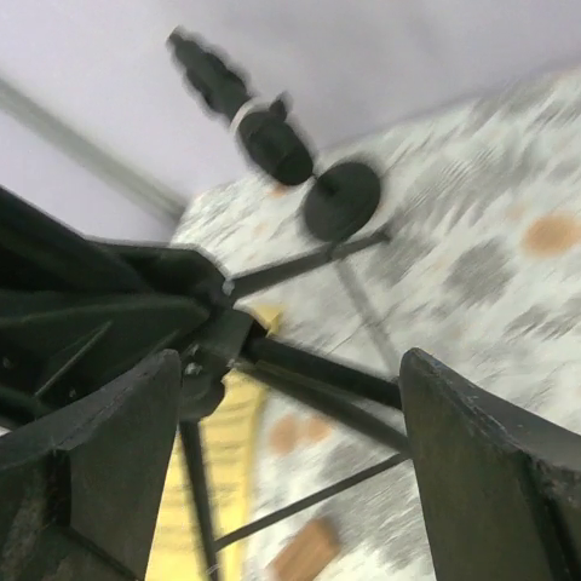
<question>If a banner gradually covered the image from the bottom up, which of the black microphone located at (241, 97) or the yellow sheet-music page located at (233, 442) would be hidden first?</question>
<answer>The yellow sheet-music page.</answer>
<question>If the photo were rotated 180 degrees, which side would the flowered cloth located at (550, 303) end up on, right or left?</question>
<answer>Left.</answer>
